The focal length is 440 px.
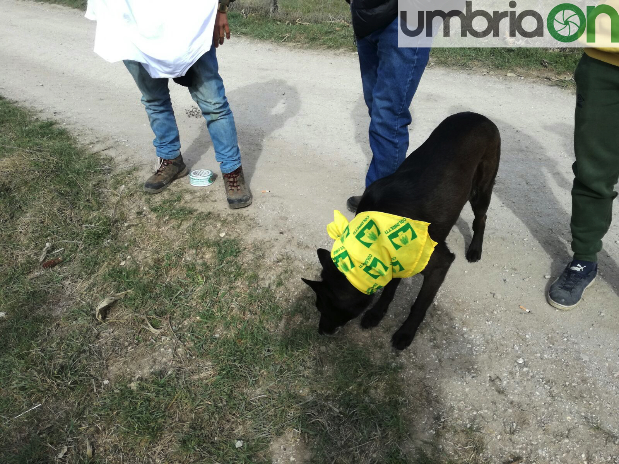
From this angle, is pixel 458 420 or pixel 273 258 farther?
pixel 273 258

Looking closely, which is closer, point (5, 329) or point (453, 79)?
point (5, 329)

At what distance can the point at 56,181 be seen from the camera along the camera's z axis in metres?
4.14

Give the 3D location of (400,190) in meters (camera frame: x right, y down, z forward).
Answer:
(0.53, -0.24, 2.58)

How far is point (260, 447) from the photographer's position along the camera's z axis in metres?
2.32

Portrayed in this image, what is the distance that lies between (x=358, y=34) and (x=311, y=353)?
2.08 metres

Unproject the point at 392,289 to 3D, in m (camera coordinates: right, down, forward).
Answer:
(0.53, 0.37, 2.85)

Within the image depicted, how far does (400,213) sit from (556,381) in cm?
130

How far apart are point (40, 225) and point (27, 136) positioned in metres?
1.86

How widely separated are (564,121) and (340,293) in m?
4.03

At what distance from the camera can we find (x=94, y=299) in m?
3.18

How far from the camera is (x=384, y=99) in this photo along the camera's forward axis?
3.00 meters

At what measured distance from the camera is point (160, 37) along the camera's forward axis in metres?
3.08

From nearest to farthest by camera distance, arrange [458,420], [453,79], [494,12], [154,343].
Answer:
[458,420], [154,343], [453,79], [494,12]

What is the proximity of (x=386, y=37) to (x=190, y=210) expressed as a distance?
2112mm

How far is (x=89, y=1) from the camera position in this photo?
3.18 meters

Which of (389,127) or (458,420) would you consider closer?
(458,420)

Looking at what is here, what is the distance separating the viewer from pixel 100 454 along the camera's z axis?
2.38m

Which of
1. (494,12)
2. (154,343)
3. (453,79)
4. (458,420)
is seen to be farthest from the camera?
(494,12)

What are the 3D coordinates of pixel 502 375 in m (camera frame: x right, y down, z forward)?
(1.11, 0.83, 2.54)

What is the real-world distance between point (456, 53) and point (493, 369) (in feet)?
17.5

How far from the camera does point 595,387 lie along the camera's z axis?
2.45 metres

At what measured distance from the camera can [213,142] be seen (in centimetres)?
376
